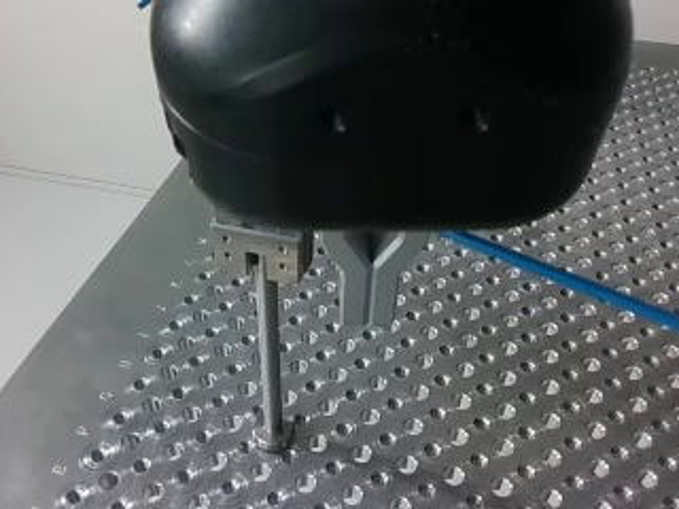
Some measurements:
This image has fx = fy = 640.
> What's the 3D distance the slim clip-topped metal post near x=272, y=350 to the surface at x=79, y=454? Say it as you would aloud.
Four inches.
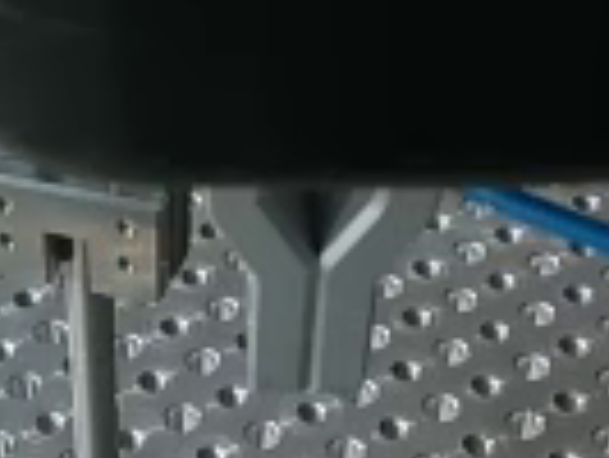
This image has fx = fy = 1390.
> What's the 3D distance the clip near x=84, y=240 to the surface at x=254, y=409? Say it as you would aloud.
Five inches.
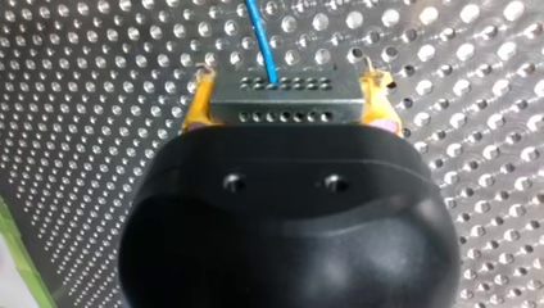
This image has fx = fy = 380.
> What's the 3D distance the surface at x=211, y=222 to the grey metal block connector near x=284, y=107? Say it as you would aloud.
Two inches.
